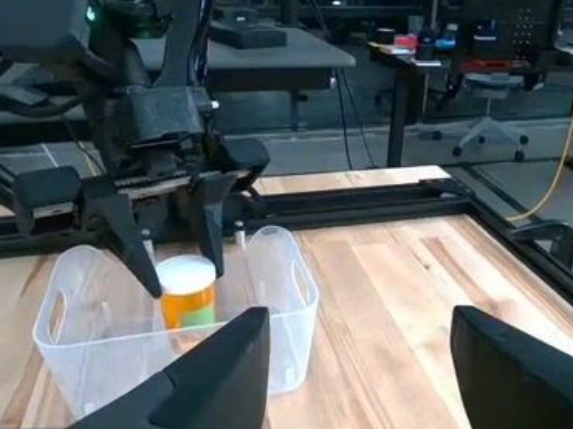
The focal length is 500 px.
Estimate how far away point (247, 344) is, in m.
0.085
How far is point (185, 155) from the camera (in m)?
0.377
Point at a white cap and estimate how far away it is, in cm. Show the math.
Pixel: (188, 271)
Endpoints: (158, 275), (214, 275)
Apparent size = 214 - 158 = 56 px
Physical size: about 4.0 cm
Depth = focal length * physical size / apparent size = 500 * 4.0 / 56 = 35.7 cm
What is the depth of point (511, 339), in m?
0.085
